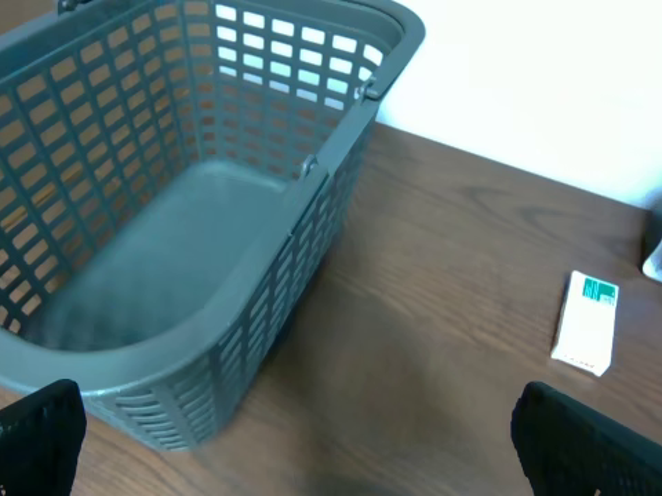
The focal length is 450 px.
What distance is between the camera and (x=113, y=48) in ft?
1.429

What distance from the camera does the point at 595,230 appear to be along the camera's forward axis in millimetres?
656

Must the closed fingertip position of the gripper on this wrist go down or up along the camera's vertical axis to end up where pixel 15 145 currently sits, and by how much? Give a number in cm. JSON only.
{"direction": "up", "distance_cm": 12.4}

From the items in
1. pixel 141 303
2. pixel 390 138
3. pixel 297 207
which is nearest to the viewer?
pixel 297 207

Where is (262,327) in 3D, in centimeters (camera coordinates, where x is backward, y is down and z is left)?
(-35.1, 6.3, 5.5)

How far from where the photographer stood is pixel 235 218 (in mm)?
584

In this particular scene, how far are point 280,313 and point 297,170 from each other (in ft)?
0.839

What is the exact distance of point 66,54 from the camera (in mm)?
390

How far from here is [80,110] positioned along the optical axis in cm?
43.4

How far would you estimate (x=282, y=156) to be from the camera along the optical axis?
0.599m

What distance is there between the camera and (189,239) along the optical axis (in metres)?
0.553

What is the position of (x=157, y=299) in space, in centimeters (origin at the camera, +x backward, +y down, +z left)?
(-49.2, 5.9, 19.6)

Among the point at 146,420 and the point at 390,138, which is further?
the point at 390,138

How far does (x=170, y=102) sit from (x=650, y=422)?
64.1 cm

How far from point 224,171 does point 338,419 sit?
0.378 m

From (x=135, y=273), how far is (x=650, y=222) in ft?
2.301

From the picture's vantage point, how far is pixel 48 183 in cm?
42.7

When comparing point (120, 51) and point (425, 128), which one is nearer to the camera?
point (120, 51)

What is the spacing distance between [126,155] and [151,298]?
0.560ft

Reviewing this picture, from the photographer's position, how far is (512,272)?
0.592 meters

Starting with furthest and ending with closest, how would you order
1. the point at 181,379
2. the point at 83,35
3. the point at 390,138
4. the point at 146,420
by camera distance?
the point at 390,138, the point at 83,35, the point at 146,420, the point at 181,379

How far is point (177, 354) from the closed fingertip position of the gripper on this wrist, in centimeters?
9.9

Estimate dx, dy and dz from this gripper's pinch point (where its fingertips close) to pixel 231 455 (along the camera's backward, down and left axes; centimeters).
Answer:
(-31.7, 16.1, 8.6)

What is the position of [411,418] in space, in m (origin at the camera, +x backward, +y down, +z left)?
(-0.455, 0.171, -0.080)

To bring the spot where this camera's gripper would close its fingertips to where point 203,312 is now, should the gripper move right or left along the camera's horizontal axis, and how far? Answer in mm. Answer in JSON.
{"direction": "left", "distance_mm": 48}

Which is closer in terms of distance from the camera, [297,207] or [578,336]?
[297,207]
